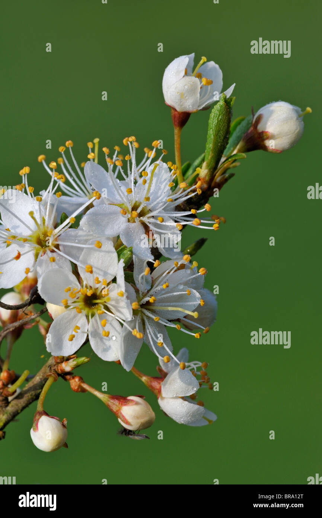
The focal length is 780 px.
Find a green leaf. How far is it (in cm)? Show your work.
Location: (217, 135)
Endpoints: (206, 179), (224, 94)
Span in the image = √((224 − 206)² + (179 − 94)²) = 87 px
Real span ≈ 1.1 cm
Distance from the camera = focal length × real span / span in the image = 780 × 1.1 / 87 = 9.9 cm
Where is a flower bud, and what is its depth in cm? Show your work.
Location: (274, 128)
Endpoints: (234, 151), (310, 108)
Span in the image = √((310 − 234)² + (151 − 108)²) = 87 px
Real span ≈ 1.3 cm
Distance from the camera = focal length × real span / span in the image = 780 × 1.3 / 87 = 11.7 cm
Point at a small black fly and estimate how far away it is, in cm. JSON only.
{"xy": [132, 434], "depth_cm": 10.8}
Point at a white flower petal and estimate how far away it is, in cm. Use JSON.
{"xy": [130, 343], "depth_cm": 10.0}
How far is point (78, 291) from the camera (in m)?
0.101
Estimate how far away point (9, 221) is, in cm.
10.5
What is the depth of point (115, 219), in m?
0.103
